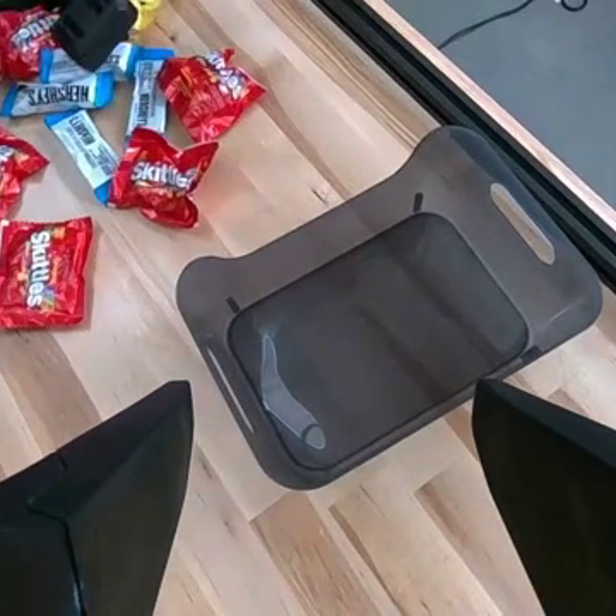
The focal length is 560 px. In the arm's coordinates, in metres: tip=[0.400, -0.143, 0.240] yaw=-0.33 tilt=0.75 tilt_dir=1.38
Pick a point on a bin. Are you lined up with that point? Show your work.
Bin: pixel (389, 334)
Where the gripper would land if lowered vertically: (355, 488)
Error right in the picture ≈ 0.025 m
Error up in the picture ≈ 0.096 m
Picture right, in the arm's axes = (cos(yaw), sin(yaw)) = (cos(-0.33), sin(-0.33)) = (0.946, -0.324)
Picture up, in the arm's axes = (-sin(yaw), cos(yaw)) = (0.324, 0.946)
Move = error right * picture right + error up * picture up = 0.025 * (0.946, -0.324) + 0.096 * (0.324, 0.946) = (0.055, 0.083) m
Goal = tip + move = (0.400, -0.143) + (0.055, 0.083) = (0.455, -0.060) m
Distance to move = sqrt(0.055^2 + 0.083^2) = 0.100 m
Lined up (within 0.02 m)? 0.100 >= 0.02, so no
